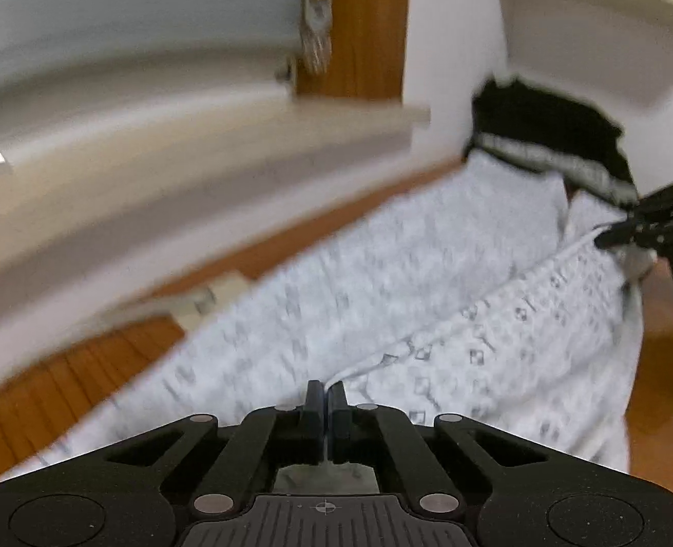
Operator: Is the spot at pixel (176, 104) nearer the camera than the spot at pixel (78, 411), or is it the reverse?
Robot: The closer one is the spot at pixel (78, 411).
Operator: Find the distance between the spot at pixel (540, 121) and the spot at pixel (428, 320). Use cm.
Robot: I get 60.5 centimeters.
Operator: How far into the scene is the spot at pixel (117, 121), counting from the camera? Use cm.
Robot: Depth: 29.0 centimeters.
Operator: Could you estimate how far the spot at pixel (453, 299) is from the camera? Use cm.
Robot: About 27.0 centimeters from the camera.
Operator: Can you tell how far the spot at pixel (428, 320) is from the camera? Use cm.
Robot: The camera is 24.9 centimeters from the spot at pixel (428, 320).
